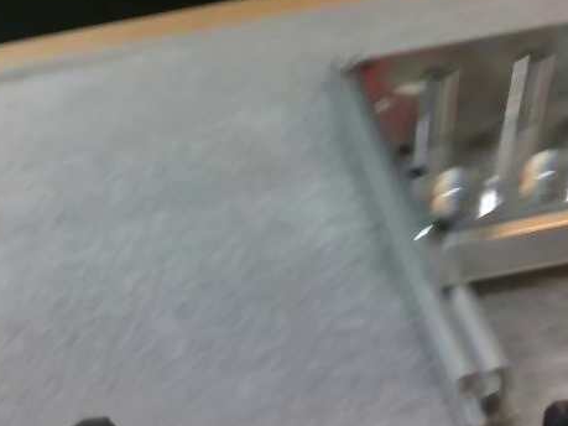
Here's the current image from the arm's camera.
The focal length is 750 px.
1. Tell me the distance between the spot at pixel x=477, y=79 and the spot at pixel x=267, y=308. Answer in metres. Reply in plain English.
Straight-line distance, the spot at pixel x=477, y=79 to the spot at pixel x=267, y=308: 0.209 metres.
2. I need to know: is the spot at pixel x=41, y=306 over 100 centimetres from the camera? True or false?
False
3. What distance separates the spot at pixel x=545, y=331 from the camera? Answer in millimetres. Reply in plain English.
Measured from the camera, the spot at pixel x=545, y=331 is 406 millimetres away.
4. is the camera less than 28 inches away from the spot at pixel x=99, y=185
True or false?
True
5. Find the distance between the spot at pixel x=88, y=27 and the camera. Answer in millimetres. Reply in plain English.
In camera coordinates, the spot at pixel x=88, y=27 has a depth of 736 millimetres.
